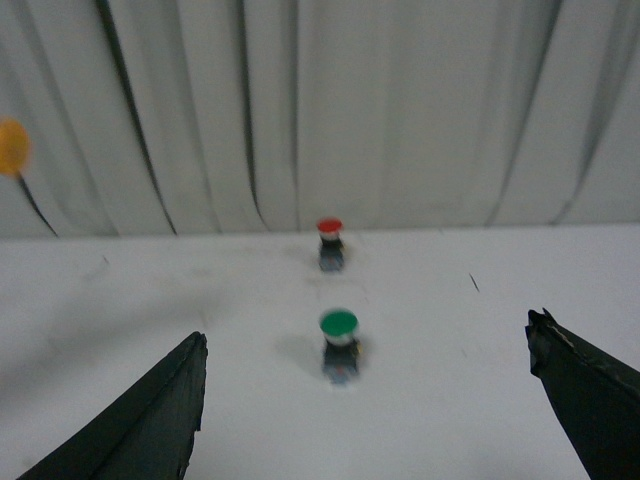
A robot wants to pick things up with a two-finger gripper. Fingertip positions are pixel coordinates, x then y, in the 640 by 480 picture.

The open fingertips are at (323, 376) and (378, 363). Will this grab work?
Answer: No

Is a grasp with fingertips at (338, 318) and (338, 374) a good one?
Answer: Yes

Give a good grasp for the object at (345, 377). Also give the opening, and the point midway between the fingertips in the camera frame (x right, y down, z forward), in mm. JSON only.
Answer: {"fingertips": [[311, 344], [368, 343]], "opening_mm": 57, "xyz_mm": [19, 101, 404]}

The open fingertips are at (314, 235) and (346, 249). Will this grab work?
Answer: Yes

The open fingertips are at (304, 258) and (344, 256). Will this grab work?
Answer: No

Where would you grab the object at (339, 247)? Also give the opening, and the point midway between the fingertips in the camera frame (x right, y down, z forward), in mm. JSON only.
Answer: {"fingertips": [[312, 242], [349, 241]], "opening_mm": 55, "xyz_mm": [15, -4, 588]}

